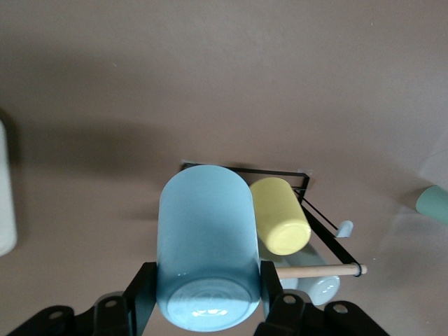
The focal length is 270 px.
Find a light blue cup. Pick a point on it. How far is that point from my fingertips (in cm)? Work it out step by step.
Where the fingertips would meet: pixel (209, 273), depth ≈ 16.4 cm
Light blue cup: pixel (207, 248), depth ≈ 13.7 cm
Ahead = object depth - fingertip depth = 13.7 - 16.4 = -2.7 cm
Right of the fingertips ≈ 0.1 cm
Down from the fingertips ≈ -2.3 cm
Total distance = √(ahead² + right² + down²) = √((-2.7)² + 0.1² + (-2.3)²) = 3.5 cm
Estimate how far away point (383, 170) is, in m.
0.558
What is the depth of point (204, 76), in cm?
37.6
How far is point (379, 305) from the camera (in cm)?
78.2
